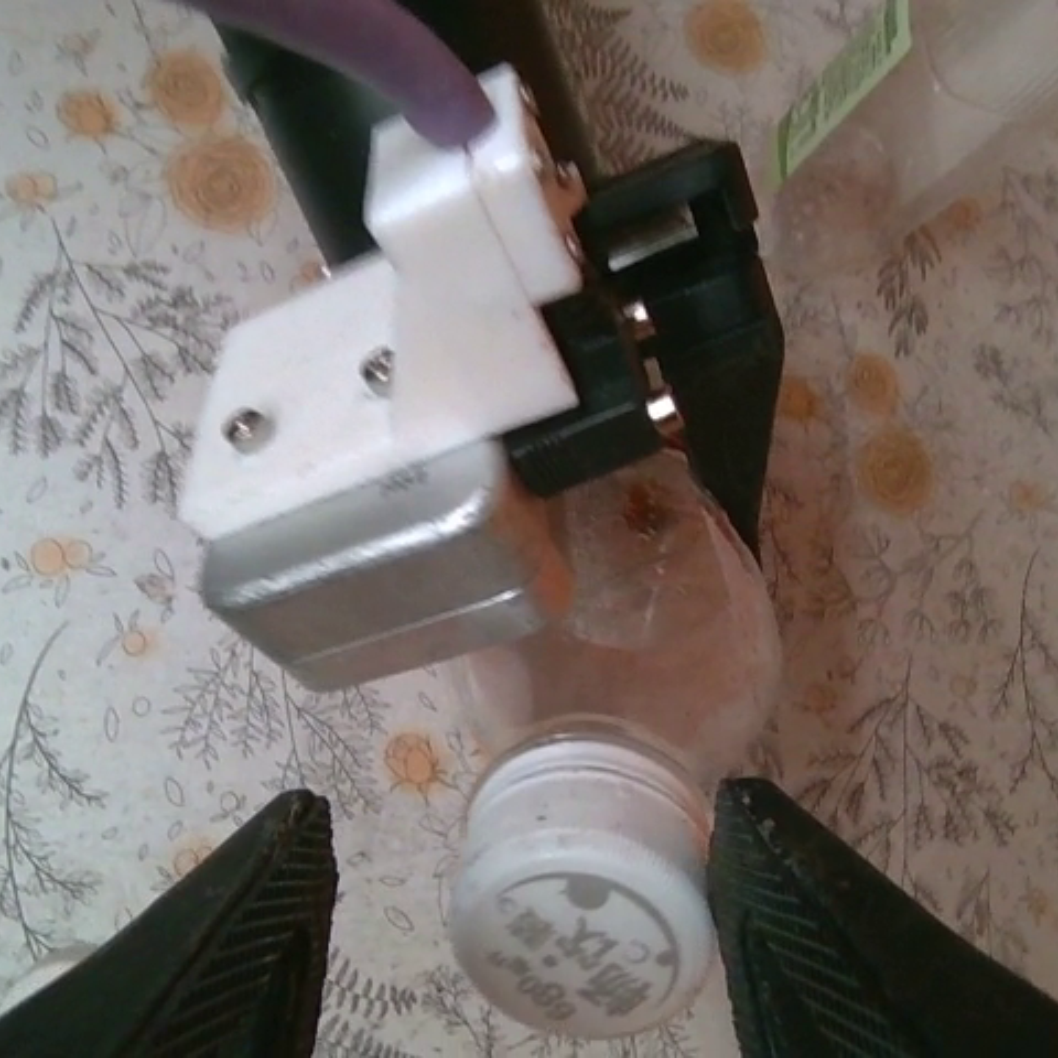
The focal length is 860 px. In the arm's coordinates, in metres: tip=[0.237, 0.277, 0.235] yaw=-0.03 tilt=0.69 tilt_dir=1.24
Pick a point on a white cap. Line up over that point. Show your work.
White cap: at (578, 913)
Going straight down, the gripper lands at: (523, 824)
Gap right in the picture: about 0.004 m
Gap up in the picture: about -0.009 m
Picture right, in the arm's axes = (cos(yaw), sin(yaw)) = (cos(-0.03), sin(-0.03)) = (1.000, -0.030)
Picture up, in the arm's axes = (-sin(yaw), cos(yaw)) = (0.030, 1.000)
Move = gap right * picture right + gap up * picture up = 0.004 * (1.000, -0.030) + (-0.009) * (0.030, 1.000) = (0.004, -0.009) m
Goal = tip + move = (0.237, 0.277) + (0.004, -0.009) = (0.241, 0.268) m
Distance to move = sqrt(0.004^2 + (-0.009)^2) = 0.010 m
Already lined up (within 0.02 m)? 0.010 < 0.02, so yes
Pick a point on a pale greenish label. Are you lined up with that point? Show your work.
Pale greenish label: at (882, 42)
Going straight down, the gripper lands at: (523, 824)
Gap right in the picture: about 0.152 m
Gap up in the picture: about 0.223 m
Picture right, in the arm's axes = (cos(yaw), sin(yaw)) = (cos(-0.03), sin(-0.03)) = (1.000, -0.030)
Picture up, in the arm's axes = (-sin(yaw), cos(yaw)) = (0.030, 1.000)
Move = gap right * picture right + gap up * picture up = 0.152 * (1.000, -0.030) + 0.223 * (0.030, 1.000) = (0.159, 0.218) m
Goal = tip + move = (0.237, 0.277) + (0.159, 0.218) = (0.396, 0.495) m
Distance to move = sqrt(0.159^2 + 0.218^2) = 0.270 m
Lined up (within 0.02 m)? 0.270 >= 0.02, so no
